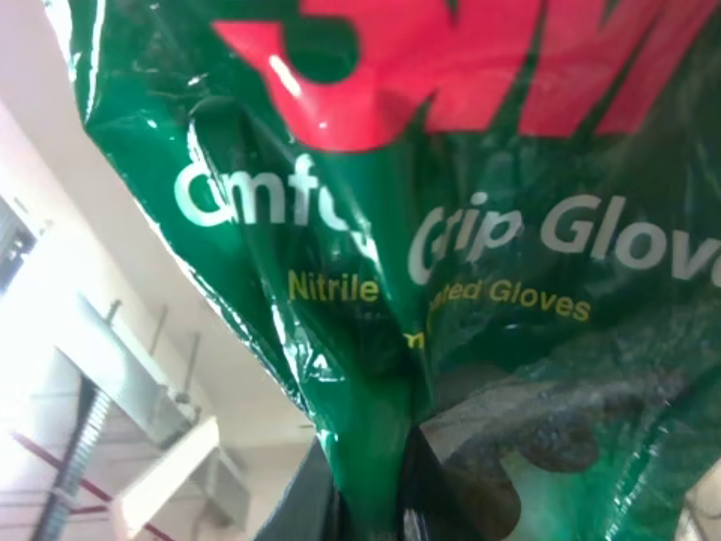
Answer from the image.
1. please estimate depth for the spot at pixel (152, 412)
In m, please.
The depth of the spot at pixel (152, 412) is 3.20 m.
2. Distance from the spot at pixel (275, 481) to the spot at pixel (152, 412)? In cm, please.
A string stretched from the spot at pixel (152, 412) to the spot at pixel (275, 481) would measure 126 cm.
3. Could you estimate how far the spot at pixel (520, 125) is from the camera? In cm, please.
In this image, the depth of the spot at pixel (520, 125) is roughly 7 cm.
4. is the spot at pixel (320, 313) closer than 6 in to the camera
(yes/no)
Yes.
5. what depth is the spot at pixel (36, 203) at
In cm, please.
The spot at pixel (36, 203) has a depth from the camera of 238 cm.
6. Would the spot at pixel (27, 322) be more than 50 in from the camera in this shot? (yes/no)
Yes.
